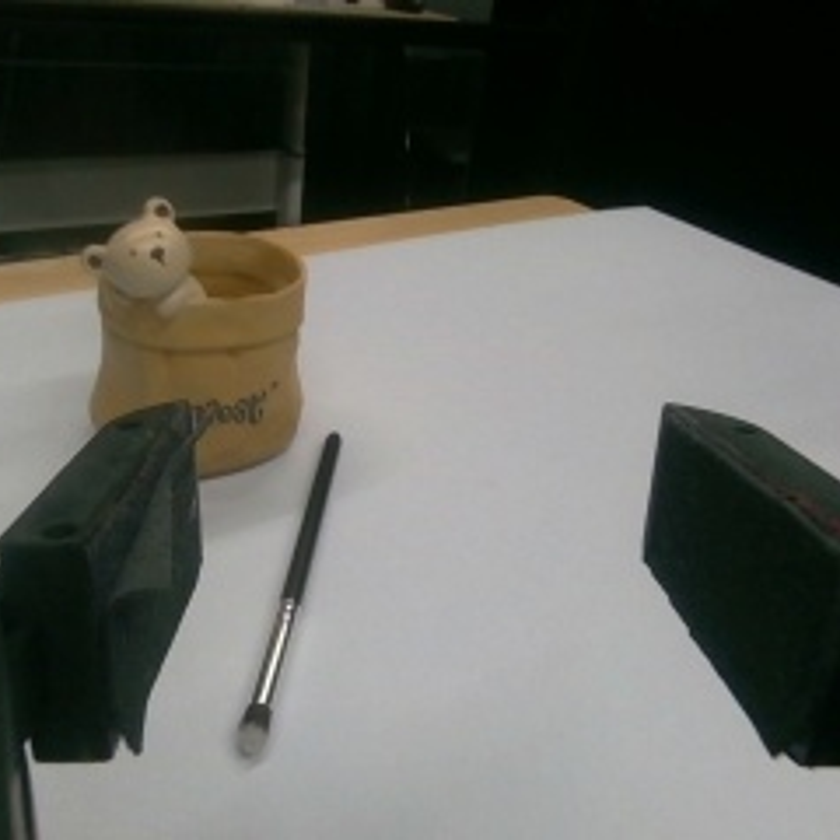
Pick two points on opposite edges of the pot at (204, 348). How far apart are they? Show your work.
Actual size ≈ 7.2 cm
Edges: (102, 333), (298, 343)
Size in pixels = √((298 - 102)² + (343 - 333)²) = 196 px
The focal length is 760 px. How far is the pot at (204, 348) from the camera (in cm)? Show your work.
Depth = focal length × actual size / size in pixels = 760 × 7.2 / 196 = 27.9 cm
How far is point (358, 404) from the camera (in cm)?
36.3
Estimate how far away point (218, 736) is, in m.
0.21
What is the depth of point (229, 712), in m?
0.22
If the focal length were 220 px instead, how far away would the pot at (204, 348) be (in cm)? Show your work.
Depth = focal length × actual size / size in pixels = 220 × 7.2 / 196 = 8.1 cm
